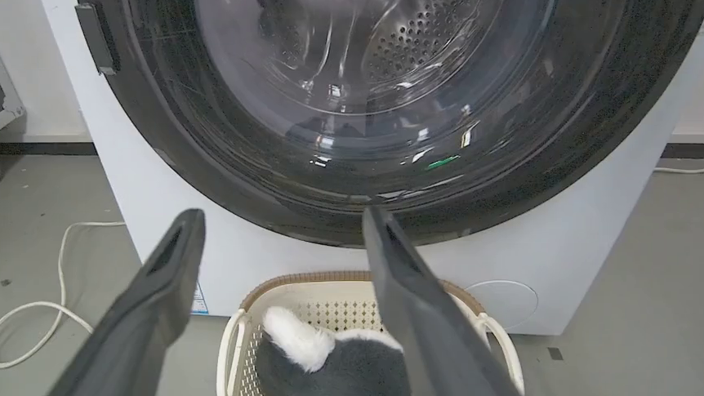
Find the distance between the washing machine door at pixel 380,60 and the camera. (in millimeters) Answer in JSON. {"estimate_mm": 407}
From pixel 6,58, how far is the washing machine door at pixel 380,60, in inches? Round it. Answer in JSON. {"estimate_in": 42}
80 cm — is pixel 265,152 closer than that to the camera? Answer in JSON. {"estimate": true}
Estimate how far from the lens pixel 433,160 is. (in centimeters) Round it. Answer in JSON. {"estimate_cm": 41}
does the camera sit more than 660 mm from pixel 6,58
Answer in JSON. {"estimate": true}
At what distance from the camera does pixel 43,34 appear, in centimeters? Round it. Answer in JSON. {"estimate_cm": 86}
